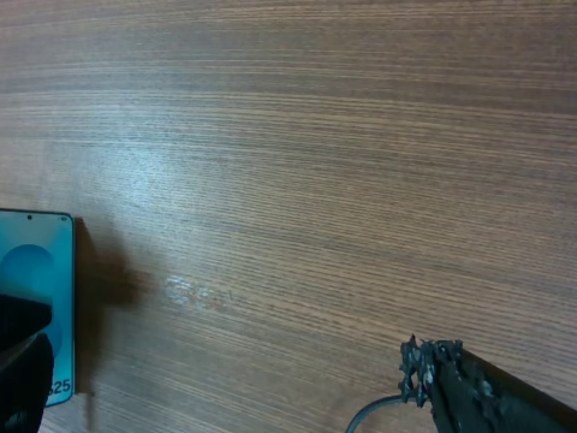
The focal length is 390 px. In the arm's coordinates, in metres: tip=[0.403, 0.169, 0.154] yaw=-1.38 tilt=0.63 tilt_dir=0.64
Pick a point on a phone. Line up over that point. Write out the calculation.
Phone: pixel (23, 254)
Where the gripper would land: (317, 302)
Gap right in the picture ≈ -0.202 m
Gap up in the picture ≈ 0.029 m
Picture right, in the arm's axes = (cos(yaw), sin(yaw)) = (cos(-1.38), sin(-1.38)) = (0.190, -0.982)
Picture up, in the arm's axes = (-sin(yaw), cos(yaw)) = (0.982, 0.190)
Move = gap right × picture right + gap up × picture up = -0.202 × (0.190, -0.982) + 0.029 × (0.982, 0.190) = (-0.010, 0.204) m
New position = tip + move = (0.403, 0.169) + (-0.010, 0.204) = (0.393, 0.373) m
Length of the move = √((-0.010)² + 0.204²) = 0.204 m
Already lined up (within 0.02 m)? 0.204 ≥ 0.02, so no
